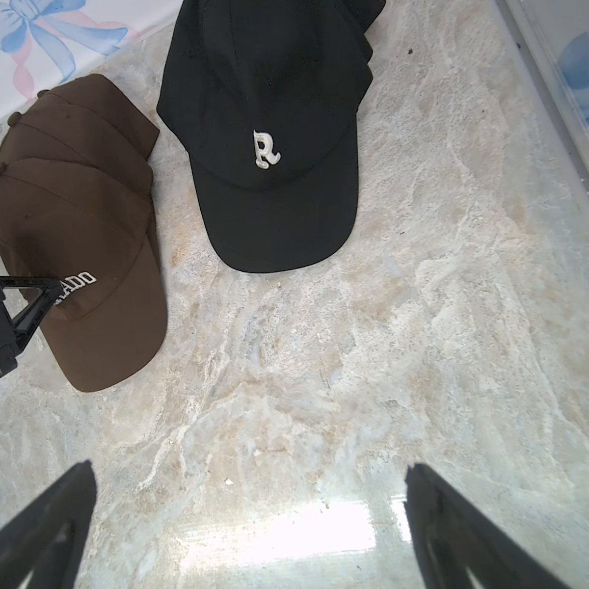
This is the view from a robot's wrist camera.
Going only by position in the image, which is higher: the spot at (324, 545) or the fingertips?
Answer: In the image, the fingertips appear higher than the spot at (324, 545).
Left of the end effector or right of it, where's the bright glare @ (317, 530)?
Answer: Right for the bright glare @ (317, 530).
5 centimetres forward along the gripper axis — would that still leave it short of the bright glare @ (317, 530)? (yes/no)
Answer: Yes
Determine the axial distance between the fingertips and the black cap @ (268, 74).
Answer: The black cap @ (268, 74) is 9.7 inches ahead.
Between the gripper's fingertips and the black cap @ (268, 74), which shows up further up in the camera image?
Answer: In the camera image, the black cap @ (268, 74) appears further up.
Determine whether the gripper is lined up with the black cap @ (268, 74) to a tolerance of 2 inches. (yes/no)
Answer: No
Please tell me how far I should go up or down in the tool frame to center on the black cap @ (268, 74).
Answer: It's 4.6 inches up in the gripper's frame.
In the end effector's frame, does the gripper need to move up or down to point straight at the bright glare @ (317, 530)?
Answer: Shift down.
